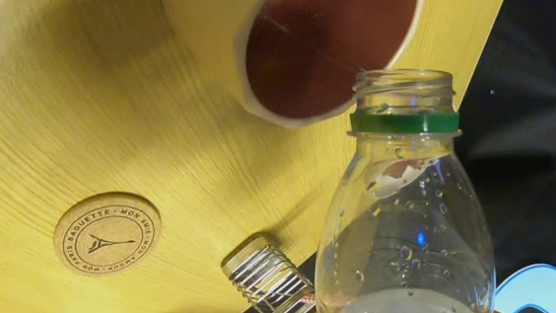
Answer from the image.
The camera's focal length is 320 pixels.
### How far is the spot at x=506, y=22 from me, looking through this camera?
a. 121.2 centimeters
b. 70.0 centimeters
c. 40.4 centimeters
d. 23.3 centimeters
b

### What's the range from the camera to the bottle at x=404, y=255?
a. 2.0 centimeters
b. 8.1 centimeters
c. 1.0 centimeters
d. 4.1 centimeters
b

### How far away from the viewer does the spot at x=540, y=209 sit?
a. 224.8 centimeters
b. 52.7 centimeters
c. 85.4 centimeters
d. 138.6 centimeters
b

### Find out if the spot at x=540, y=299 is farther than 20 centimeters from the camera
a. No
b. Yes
b

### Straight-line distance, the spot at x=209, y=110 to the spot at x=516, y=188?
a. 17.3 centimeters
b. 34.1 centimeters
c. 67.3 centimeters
c

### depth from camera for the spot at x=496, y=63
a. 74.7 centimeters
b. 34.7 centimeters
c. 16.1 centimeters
a

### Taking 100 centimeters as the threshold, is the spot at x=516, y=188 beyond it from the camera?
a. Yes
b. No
b

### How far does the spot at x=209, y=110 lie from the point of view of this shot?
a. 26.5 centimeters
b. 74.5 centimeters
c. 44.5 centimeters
a

